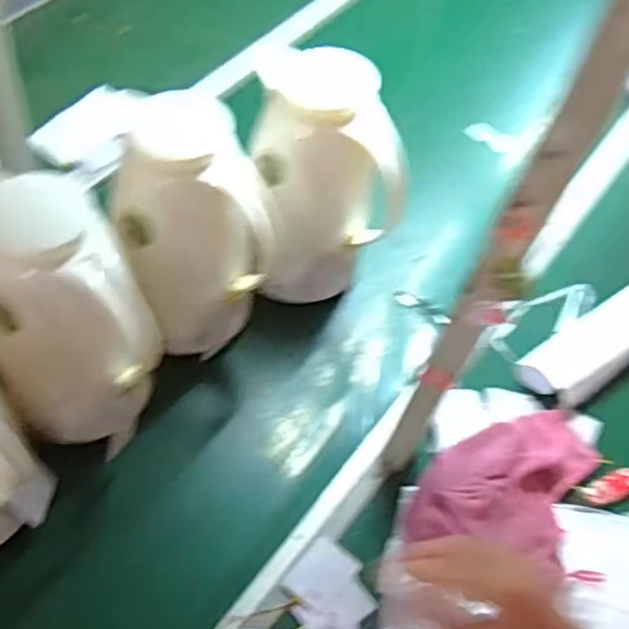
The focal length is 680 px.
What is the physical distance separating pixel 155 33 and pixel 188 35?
5.8cm

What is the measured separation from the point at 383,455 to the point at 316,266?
0.765 ft

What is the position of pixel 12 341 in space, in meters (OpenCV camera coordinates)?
(-0.266, 0.026, 0.584)

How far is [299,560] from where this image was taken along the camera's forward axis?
2.125ft

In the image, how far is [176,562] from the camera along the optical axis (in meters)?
0.678

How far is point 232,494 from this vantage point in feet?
2.372

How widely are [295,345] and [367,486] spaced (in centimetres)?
22.4

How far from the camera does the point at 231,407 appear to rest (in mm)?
774

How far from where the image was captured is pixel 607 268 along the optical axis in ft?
3.354

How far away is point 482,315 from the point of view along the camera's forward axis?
1.781ft

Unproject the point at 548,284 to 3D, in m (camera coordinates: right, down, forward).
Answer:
(0.309, -0.028, 0.981)

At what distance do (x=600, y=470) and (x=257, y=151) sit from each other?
0.515m

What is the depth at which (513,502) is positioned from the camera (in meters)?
0.704

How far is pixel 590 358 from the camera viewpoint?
0.853 meters

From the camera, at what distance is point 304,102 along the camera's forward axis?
738mm

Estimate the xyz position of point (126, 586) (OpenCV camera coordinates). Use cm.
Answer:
(-19.4, 28.0, 64.9)

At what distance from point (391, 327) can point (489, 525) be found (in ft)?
0.962

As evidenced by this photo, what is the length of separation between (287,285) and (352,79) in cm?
23.0
